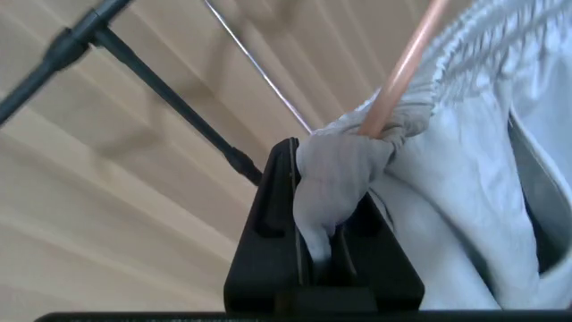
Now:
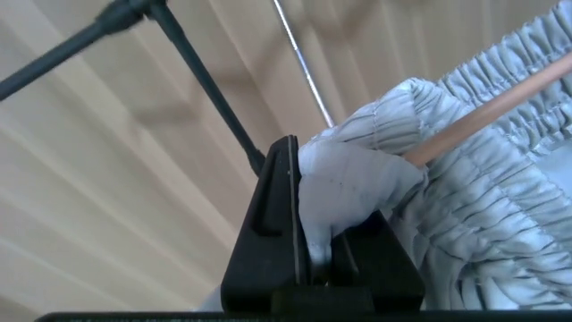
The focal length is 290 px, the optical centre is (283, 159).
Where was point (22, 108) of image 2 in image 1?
out of view
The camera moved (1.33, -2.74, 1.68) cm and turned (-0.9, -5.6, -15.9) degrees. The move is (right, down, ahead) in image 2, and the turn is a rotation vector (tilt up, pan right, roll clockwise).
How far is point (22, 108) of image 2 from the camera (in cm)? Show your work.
Same point in image 1: out of view, so can't triangulate
Depth by eye ≈ 58.6 cm
